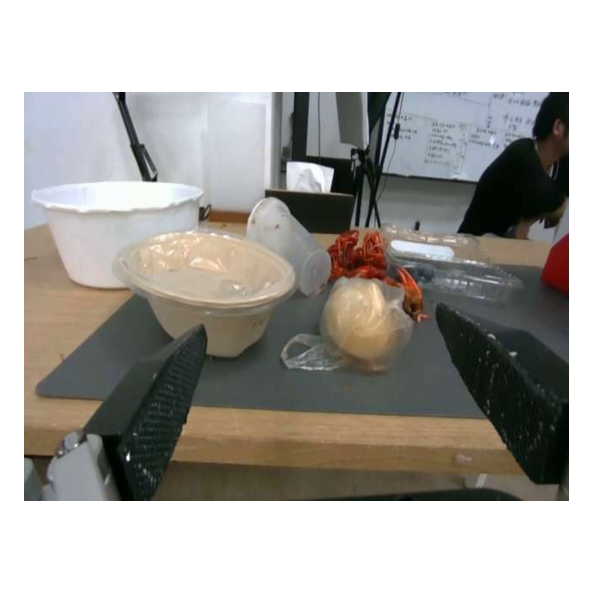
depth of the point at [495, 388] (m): 0.084
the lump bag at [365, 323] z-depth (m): 0.268
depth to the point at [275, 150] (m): 0.857
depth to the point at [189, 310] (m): 0.227
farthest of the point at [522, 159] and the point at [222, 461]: point at [522, 159]
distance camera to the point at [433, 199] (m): 2.700
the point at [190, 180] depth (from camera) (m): 0.771
